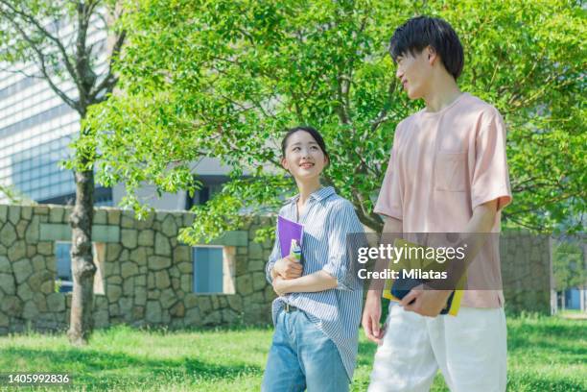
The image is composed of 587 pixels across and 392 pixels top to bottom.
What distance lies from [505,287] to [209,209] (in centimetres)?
1195

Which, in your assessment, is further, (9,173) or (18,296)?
(9,173)

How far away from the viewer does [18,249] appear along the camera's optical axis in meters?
13.7

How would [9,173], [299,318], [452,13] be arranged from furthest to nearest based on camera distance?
[9,173] > [452,13] > [299,318]

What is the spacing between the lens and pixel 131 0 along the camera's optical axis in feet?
29.0

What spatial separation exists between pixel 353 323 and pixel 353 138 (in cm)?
409

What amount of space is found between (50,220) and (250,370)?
20.1 ft

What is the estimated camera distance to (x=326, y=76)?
802 cm

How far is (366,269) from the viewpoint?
3166mm

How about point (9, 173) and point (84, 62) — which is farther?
point (9, 173)

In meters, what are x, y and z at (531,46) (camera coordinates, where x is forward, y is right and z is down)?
(7.72, 2.08, -1.30)

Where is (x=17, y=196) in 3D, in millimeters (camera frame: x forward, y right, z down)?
(28266, -8789, 15)

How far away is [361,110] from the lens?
24.9 feet

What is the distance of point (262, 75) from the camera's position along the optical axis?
8.11m

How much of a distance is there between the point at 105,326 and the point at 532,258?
9.98 m

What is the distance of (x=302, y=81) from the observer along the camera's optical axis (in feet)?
25.9

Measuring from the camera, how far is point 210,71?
30.9ft

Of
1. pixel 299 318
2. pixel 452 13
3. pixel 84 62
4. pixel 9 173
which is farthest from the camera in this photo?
pixel 9 173

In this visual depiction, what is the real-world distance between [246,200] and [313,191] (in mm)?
4959

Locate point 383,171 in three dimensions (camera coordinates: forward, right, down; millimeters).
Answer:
(7953, 804, -219)

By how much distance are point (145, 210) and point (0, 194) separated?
85.0 ft

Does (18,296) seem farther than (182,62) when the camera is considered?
Yes

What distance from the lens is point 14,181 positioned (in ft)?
123
